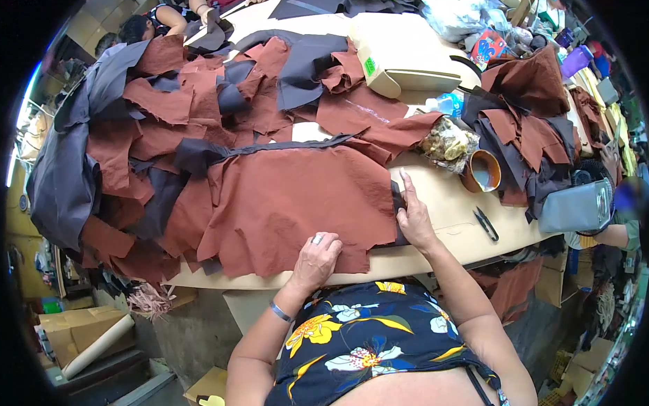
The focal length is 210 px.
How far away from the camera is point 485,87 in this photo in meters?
0.392

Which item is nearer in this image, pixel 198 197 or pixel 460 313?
pixel 460 313

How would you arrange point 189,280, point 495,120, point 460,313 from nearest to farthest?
point 460,313, point 495,120, point 189,280

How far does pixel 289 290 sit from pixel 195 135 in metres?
0.349

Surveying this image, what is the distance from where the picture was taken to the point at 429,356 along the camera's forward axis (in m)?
0.165

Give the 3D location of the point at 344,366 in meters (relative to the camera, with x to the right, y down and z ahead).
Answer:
(0.020, 0.175, 0.179)

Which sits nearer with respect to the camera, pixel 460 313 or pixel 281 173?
pixel 460 313

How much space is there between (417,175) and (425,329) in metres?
0.316

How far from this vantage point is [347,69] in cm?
43.0

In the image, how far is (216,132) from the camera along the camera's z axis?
1.312 ft

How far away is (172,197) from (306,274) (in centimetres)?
30.8

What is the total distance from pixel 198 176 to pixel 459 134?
1.760 feet

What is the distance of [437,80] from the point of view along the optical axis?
394 millimetres

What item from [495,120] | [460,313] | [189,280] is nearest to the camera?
[460,313]

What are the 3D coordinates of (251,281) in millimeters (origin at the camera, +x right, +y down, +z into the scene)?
(-159, 167, 418)

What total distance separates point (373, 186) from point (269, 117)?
284 millimetres

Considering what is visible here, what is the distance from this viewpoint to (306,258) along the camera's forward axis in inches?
14.08

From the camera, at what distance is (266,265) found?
1.278 ft

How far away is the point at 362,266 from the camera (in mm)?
401

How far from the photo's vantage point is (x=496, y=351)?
0.150 m

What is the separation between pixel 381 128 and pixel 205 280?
0.537 metres

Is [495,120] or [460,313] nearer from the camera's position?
[460,313]

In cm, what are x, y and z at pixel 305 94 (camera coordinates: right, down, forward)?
(-4.6, -24.9, 44.3)
